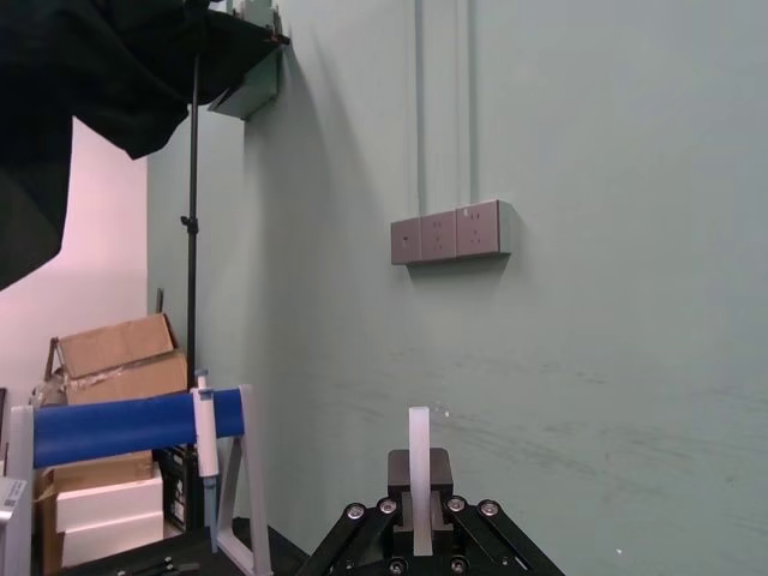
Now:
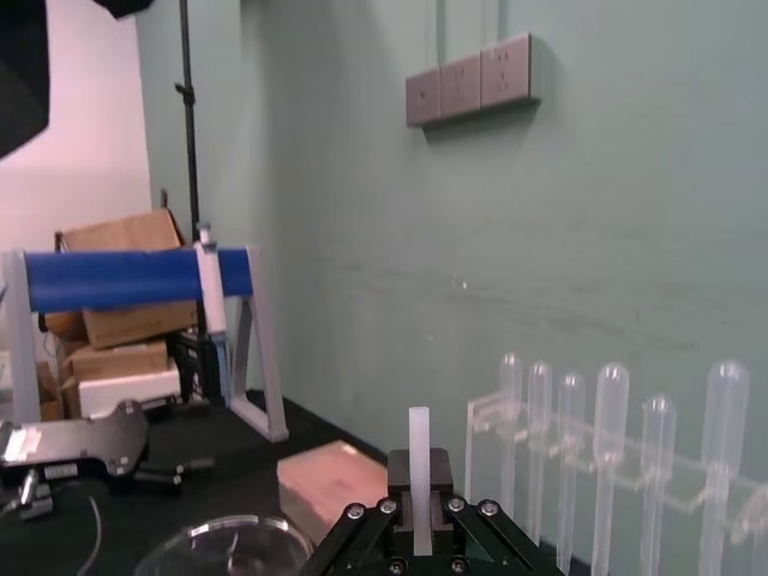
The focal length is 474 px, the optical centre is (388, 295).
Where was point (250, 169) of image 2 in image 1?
[246, 282]
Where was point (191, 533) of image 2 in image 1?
out of view
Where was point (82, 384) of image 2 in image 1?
[61, 495]
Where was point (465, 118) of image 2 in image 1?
[444, 262]
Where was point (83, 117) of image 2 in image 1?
[90, 222]
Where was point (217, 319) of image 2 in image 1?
[209, 464]
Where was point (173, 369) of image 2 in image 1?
[157, 475]
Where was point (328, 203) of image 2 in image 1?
[318, 322]
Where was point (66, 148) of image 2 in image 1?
[71, 250]
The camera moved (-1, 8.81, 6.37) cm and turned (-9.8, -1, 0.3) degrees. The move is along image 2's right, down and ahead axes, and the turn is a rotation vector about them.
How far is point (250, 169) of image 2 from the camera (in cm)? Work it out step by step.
Same point in image 1: (246, 282)
Lens distortion: small
With the camera's turn undone = (246, 282) rotated by (9.8, 1, -0.3) degrees = (252, 201)
Parallax in y = 201 - 169 = 32 px
Pixels from centre = 201 - 295 = -94 px
Depth = (focal length * move down - pixels from centre * move ahead) / parallax = (474 * 8.81 - (-94) * 6.37) / 32 = (4175.94 - (-598.78)) / 32 = 4774.72 / 32 = 149.2 cm
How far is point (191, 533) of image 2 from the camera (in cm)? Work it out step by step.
Same point in image 1: out of view, so can't triangulate
Depth by eye ≈ 28.7 cm
